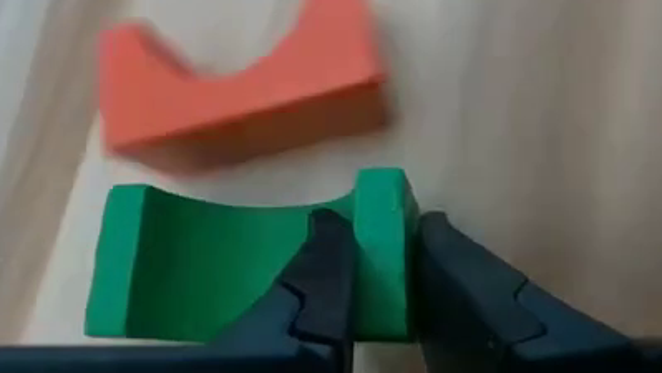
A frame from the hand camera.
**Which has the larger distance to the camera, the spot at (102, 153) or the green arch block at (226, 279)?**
the spot at (102, 153)

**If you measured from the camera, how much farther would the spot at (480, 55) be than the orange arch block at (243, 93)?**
approx. 2.1 centimeters

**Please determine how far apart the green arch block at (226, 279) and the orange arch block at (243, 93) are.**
approx. 3.8 centimeters

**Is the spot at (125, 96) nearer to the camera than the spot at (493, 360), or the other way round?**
the spot at (493, 360)

